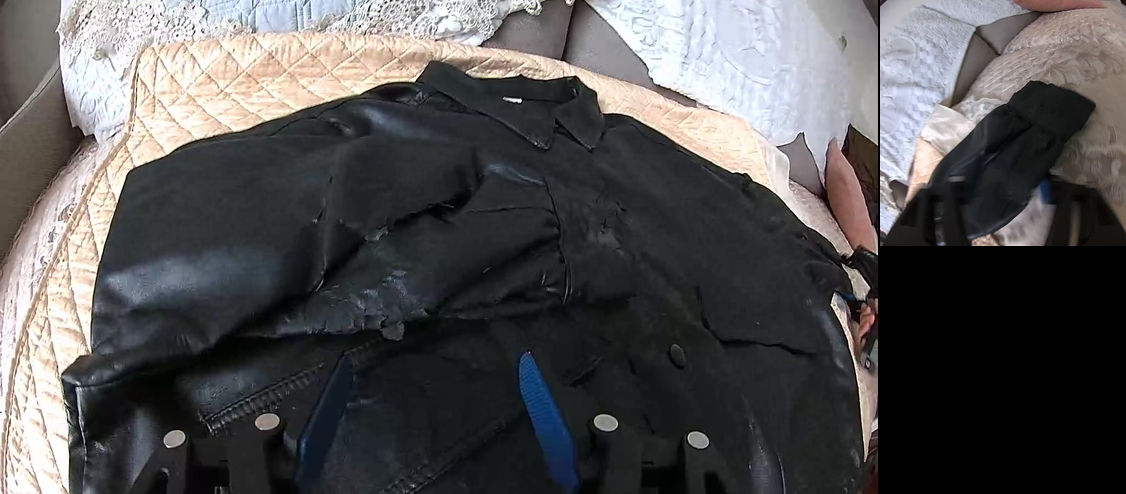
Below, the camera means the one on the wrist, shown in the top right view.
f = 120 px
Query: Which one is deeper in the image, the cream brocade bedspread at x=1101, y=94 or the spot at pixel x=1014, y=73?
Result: spot at pixel x=1014, y=73
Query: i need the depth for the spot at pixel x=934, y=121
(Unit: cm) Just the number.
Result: 27.1
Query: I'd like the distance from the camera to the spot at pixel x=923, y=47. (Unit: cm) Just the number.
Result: 27.4
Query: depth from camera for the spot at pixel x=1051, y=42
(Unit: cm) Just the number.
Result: 23.4
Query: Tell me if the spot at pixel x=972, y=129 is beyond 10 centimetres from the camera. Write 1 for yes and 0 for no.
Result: 1
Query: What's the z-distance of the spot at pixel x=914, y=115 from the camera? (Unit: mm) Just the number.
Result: 307
